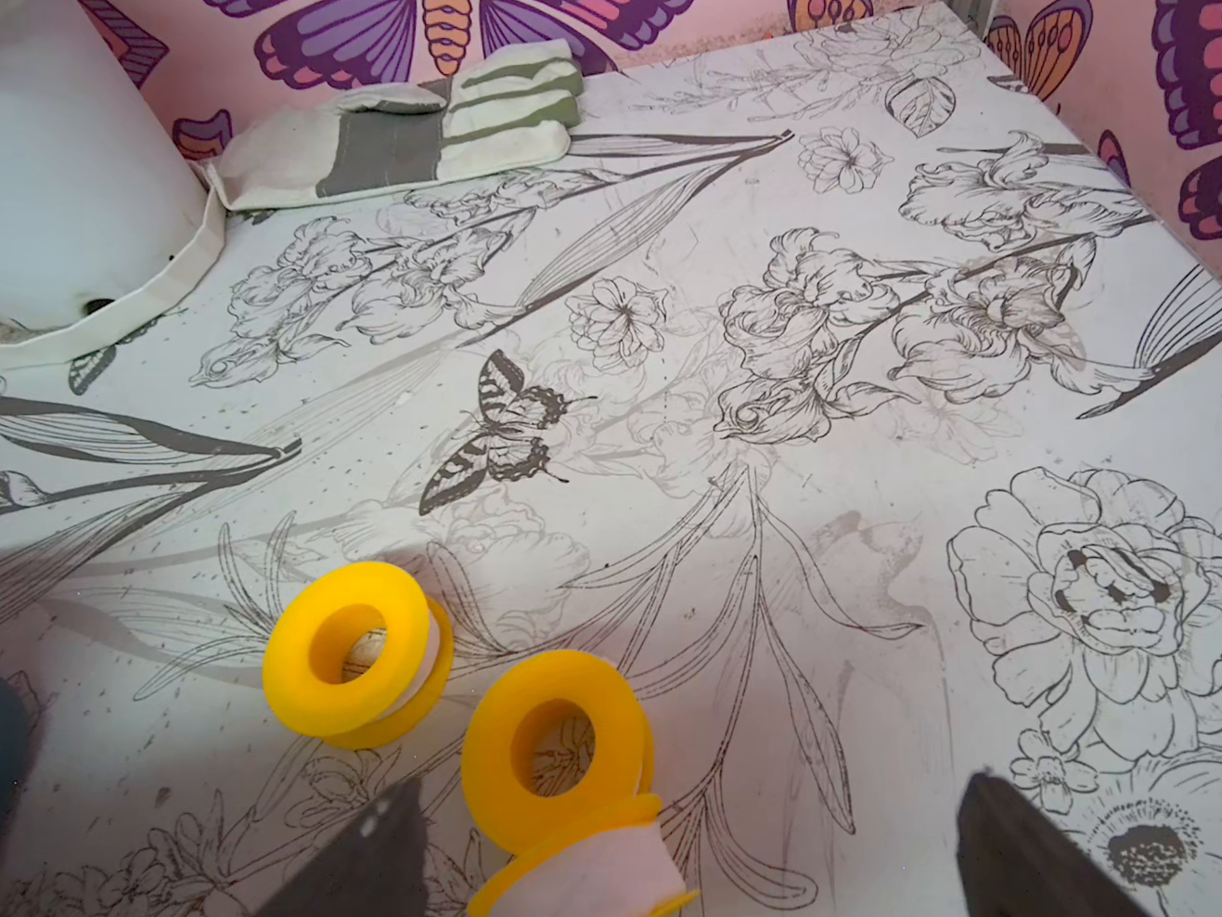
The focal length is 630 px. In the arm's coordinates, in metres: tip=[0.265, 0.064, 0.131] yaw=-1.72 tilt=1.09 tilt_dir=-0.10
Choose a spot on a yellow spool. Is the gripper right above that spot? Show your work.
Yellow spool: at (589, 901)
Spot straight below the gripper: (733, 882)
Error right in the image ≈ -0.033 m
Error up in the image ≈ -0.007 m
Image right, in the arm's axes = (cos(yaw), sin(yaw)) = (cos(-1.72), sin(-1.72)) = (-0.149, -0.989)
Image up, in the arm's axes = (-sin(yaw), cos(yaw)) = (0.989, -0.149)
Move = error right × image right + error up × image up = -0.033 × (-0.149, -0.989) + (-0.007) × (0.989, -0.149) = (-0.002, 0.034) m
New position = tip + move = (0.265, 0.064) + (-0.002, 0.034) = (0.263, 0.098) m
Length of the move = √((-0.002)² + 0.034²) = 0.034 m
Lined up (within 0.02 m)? 0.034 ≥ 0.02, so no
